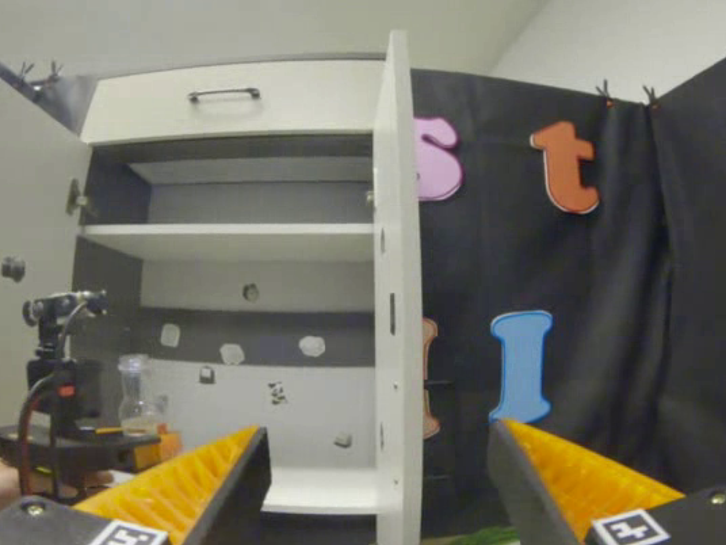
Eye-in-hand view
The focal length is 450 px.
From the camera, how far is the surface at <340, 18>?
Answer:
Approximately 2108 mm.
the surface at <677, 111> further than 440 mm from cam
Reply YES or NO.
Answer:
YES.
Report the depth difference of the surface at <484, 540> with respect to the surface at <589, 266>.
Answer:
Approximately -337 mm.
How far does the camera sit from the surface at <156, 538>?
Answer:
Approximately 66 mm.
